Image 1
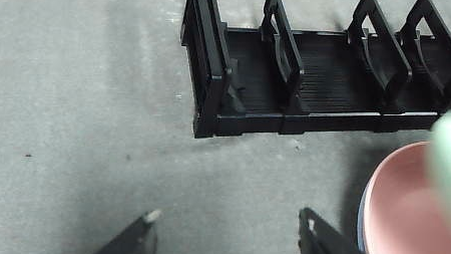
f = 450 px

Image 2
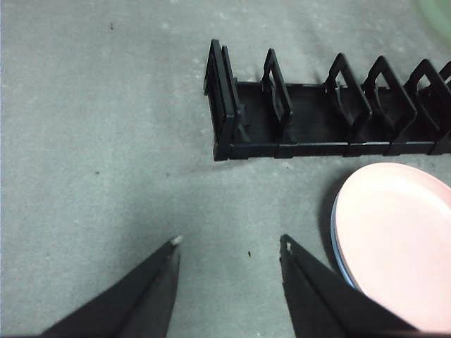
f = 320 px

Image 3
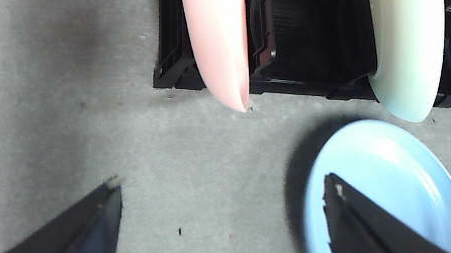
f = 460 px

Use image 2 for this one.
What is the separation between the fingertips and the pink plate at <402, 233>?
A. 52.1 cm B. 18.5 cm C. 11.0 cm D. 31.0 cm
D.
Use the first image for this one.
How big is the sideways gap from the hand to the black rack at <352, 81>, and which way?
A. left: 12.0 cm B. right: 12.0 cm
B.
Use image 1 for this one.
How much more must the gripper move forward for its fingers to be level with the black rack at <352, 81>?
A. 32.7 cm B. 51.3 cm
A.
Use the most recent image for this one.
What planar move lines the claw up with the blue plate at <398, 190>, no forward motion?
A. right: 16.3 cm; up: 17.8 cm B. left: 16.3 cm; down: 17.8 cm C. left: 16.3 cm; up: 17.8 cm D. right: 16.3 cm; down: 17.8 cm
D.
